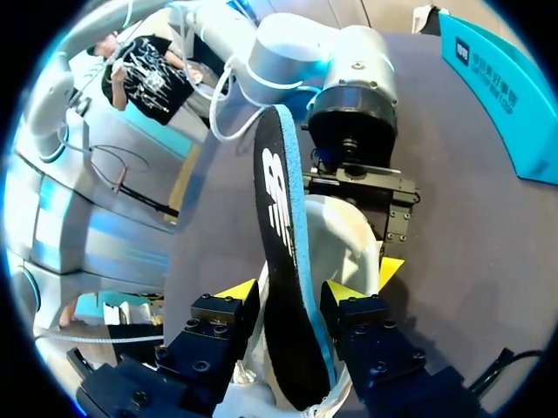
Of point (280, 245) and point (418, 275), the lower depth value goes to point (280, 245).
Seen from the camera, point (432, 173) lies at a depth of 17.3 centimetres.
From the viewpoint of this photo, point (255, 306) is 10.3 centimetres away.
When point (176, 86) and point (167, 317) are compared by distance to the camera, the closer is point (167, 317).
